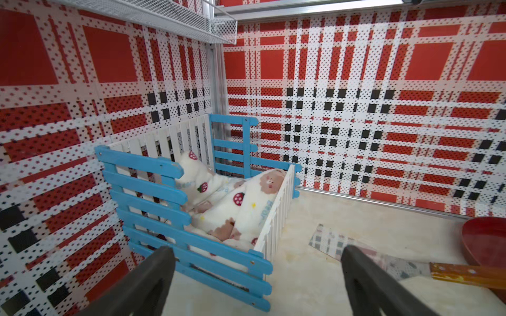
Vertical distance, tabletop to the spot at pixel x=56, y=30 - 13.7 in
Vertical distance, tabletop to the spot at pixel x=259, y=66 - 12.8 in
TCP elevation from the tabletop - 8.5 in
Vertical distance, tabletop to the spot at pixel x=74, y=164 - 7.5 in
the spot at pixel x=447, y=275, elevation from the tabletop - 0.0 in
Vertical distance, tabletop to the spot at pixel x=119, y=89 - 11.0 in
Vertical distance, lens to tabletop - 11.8 in
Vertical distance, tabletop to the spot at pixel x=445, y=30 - 15.2 in
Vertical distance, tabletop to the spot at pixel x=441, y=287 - 0.0 in
